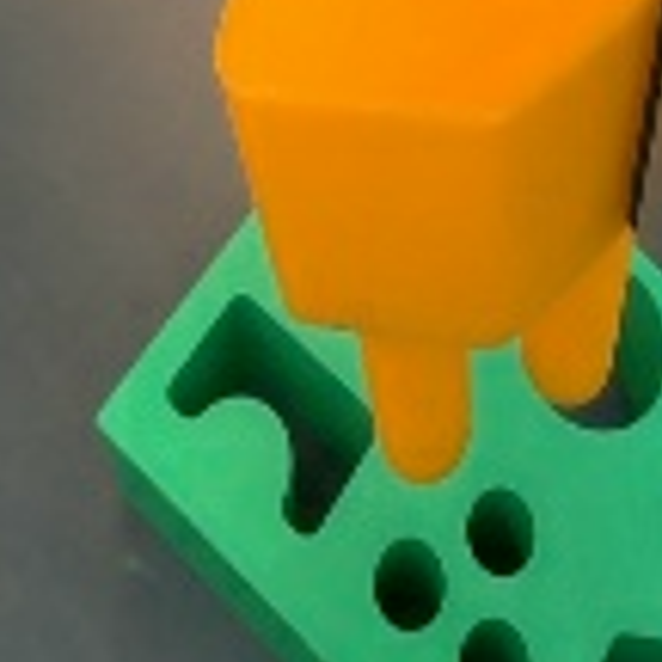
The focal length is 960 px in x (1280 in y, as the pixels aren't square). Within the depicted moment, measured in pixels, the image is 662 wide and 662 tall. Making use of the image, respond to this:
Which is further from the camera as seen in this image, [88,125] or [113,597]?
[88,125]

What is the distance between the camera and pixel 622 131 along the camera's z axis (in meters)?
0.119

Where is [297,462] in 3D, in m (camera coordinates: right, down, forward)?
(-0.011, 0.036, 0.361)

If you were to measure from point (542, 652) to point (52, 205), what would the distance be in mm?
239

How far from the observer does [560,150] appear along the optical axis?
111 mm

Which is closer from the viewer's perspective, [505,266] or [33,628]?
[505,266]

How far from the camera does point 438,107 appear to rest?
0.103m

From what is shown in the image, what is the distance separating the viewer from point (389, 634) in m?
0.294

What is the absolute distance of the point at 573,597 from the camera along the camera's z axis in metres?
0.296

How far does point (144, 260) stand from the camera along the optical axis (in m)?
0.397

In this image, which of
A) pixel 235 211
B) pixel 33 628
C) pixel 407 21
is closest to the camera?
pixel 407 21

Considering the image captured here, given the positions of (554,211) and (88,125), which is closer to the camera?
(554,211)

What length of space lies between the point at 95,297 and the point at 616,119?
304 mm

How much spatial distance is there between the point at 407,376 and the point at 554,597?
163 mm

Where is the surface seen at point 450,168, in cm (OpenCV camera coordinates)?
(1.4, -1.4, 10.8)

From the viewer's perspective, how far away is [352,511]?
1.009 ft

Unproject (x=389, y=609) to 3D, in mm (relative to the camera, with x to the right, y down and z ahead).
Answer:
(21, 71, 336)

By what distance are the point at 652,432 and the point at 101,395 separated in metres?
0.203

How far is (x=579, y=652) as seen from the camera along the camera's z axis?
0.291m

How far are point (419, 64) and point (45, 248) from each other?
319mm

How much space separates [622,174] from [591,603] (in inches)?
7.54

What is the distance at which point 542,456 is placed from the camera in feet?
1.025

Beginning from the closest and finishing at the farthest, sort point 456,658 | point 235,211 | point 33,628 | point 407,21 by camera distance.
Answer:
point 407,21, point 456,658, point 33,628, point 235,211
